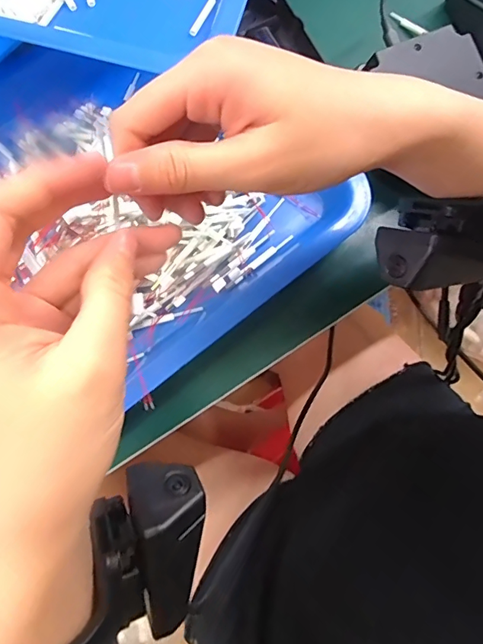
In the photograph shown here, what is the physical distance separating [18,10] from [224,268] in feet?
0.735

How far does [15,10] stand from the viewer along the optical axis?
0.252 meters

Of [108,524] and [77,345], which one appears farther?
[108,524]

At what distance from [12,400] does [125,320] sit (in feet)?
0.141

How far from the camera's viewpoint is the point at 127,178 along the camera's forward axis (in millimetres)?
158

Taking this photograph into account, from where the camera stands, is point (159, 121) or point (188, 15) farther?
point (188, 15)

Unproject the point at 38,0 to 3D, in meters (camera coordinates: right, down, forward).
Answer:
(-0.136, -0.216, 0.253)

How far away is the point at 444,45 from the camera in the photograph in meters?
0.289

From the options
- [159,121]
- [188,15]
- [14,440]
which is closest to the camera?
[14,440]

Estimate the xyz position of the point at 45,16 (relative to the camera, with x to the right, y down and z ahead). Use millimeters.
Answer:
(-130, -203, 252)

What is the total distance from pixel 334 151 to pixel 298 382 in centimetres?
46.9

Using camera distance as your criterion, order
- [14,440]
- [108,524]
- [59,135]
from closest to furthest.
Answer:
[14,440], [108,524], [59,135]

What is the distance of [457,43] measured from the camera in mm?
290

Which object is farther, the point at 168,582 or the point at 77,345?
the point at 168,582

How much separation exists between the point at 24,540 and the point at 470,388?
104.7cm

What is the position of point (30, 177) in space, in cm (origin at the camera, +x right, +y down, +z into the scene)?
(-7.2, -5.0, 13.9)

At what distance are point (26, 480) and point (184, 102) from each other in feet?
0.434

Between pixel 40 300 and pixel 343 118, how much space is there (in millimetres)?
132

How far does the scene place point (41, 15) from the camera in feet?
0.826

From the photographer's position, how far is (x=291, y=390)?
62.1 cm

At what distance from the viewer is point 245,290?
31.1 centimetres

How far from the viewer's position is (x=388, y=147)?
0.169 metres

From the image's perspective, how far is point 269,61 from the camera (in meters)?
0.153
